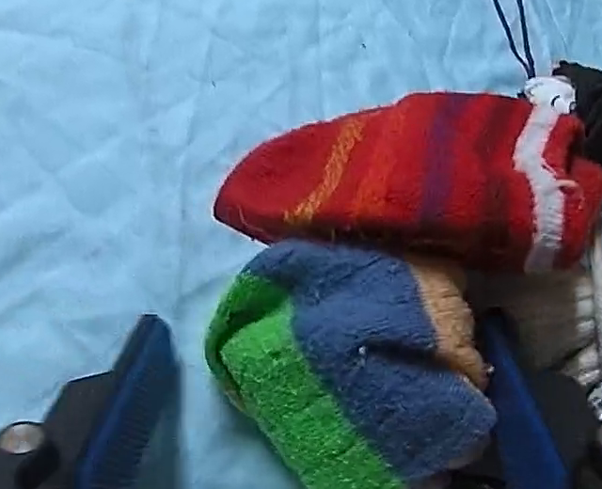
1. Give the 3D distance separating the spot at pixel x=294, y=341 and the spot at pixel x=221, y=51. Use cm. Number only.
10.8
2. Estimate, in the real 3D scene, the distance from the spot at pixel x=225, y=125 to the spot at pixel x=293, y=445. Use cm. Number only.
9.2
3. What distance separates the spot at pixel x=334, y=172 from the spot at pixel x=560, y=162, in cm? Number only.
4.7
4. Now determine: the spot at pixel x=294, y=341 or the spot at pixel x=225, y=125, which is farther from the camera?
spot at pixel x=225, y=125
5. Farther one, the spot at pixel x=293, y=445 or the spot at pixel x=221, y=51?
spot at pixel x=221, y=51
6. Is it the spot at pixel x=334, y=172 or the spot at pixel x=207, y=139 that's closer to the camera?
spot at pixel x=334, y=172
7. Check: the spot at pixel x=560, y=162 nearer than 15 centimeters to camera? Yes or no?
yes
